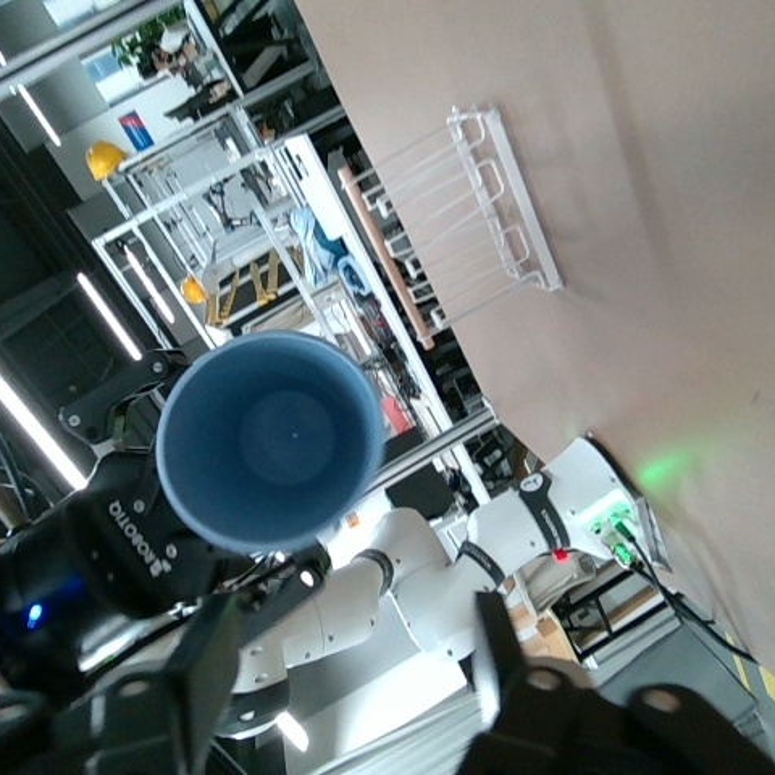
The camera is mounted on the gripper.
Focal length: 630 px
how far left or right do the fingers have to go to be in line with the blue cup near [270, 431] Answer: 34mm left
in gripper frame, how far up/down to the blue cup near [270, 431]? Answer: 37mm up
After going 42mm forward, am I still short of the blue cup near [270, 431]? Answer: yes
